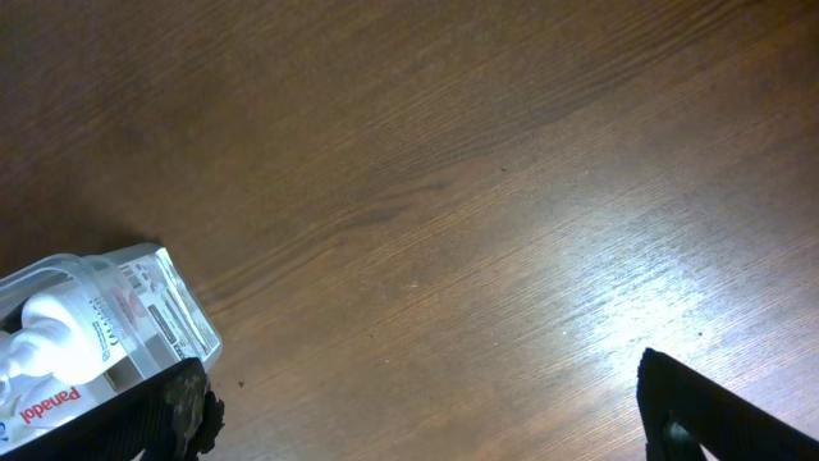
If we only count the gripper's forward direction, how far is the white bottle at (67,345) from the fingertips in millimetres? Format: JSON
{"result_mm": 120}

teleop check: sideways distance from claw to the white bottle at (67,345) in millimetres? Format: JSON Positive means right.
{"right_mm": -202}

